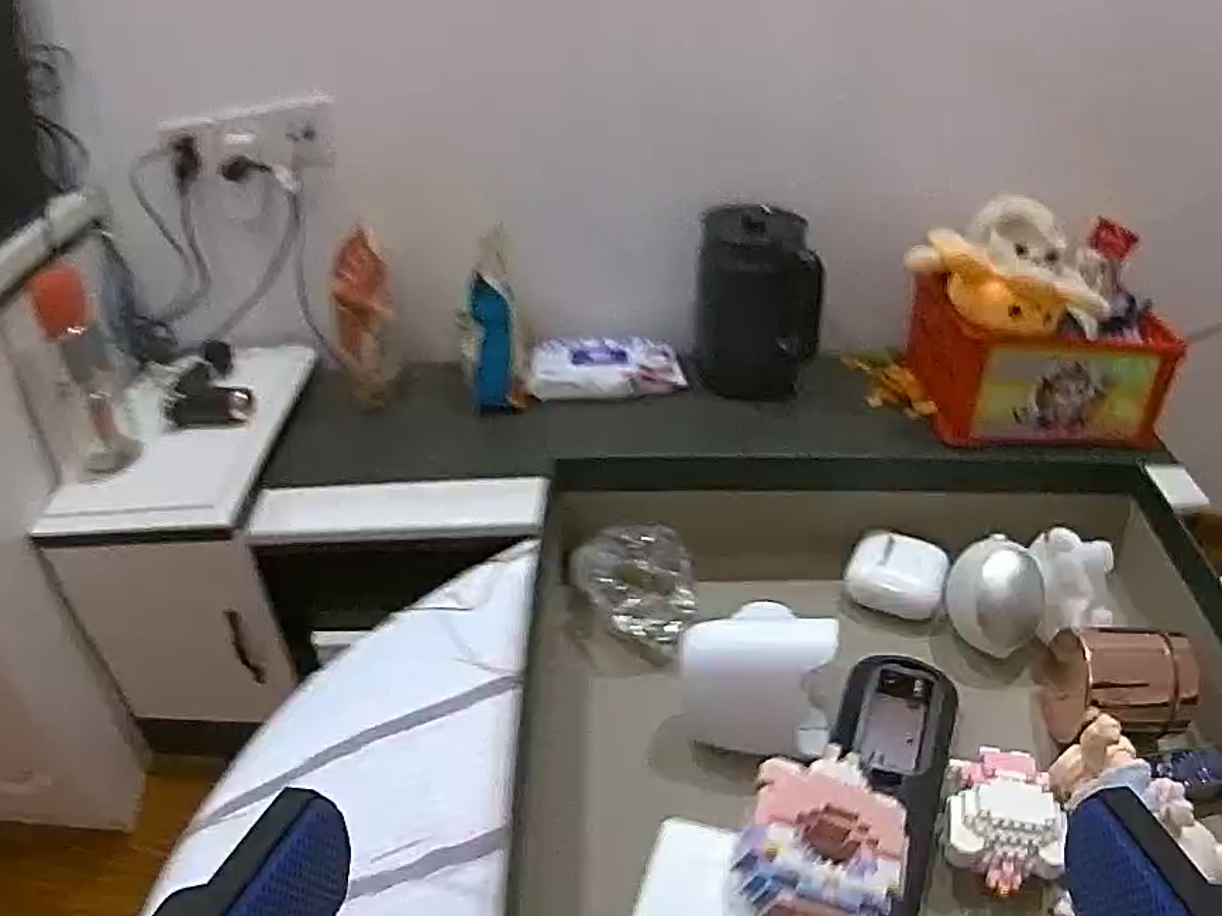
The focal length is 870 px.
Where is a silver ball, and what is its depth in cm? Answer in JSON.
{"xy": [987, 592], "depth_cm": 33.6}
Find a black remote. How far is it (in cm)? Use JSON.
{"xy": [895, 733], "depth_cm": 31.5}
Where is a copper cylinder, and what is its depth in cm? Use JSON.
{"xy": [1121, 672], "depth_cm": 29.4}
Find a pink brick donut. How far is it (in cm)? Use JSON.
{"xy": [829, 860], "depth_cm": 24.2}
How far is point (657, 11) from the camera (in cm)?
89.8
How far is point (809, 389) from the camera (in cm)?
112.7
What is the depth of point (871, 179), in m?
1.060
